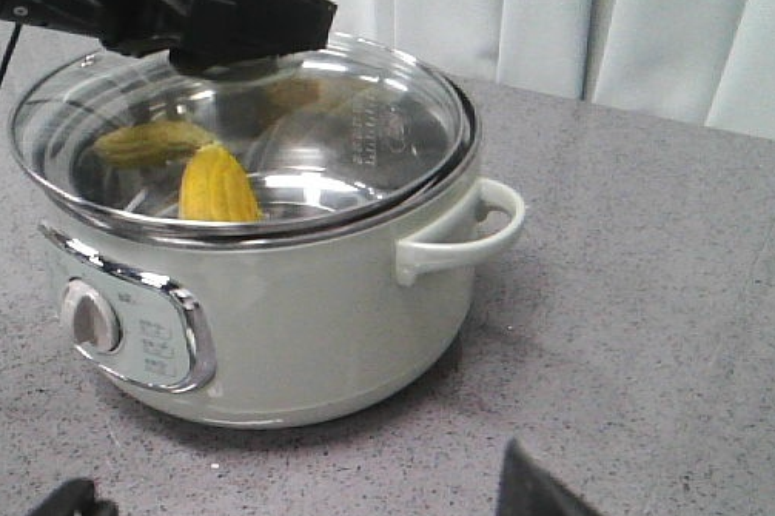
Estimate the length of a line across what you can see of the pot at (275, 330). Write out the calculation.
Actual size: about 22.6 cm
Edge pixels: (50, 249), (523, 215)
Size in the image = sqrt((523 - 50)^2 + (249 - 215)^2) = 474 px
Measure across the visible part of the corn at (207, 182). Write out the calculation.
Actual size: about 4.2 cm
Edge pixels: (181, 182), (250, 182)
Size in the image = 250 - 181 = 69 px
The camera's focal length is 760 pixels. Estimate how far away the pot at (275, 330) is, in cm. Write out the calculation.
Distance = focal length * actual size / size in the image = 760 * 22.6 / 474 = 36.2 cm
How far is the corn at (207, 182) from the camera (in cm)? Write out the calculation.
Distance = focal length * actual size / size in the image = 760 * 4.2 / 69 = 46.3 cm
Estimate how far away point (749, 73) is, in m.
0.618
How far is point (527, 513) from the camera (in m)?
0.100
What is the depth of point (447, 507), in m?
0.376
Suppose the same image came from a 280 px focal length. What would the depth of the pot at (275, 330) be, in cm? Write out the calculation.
Distance = focal length * actual size / size in the image = 280 * 22.6 / 474 = 13.4 cm
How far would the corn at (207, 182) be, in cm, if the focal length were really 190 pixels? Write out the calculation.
Distance = focal length * actual size / size in the image = 190 * 4.2 / 69 = 11.6 cm
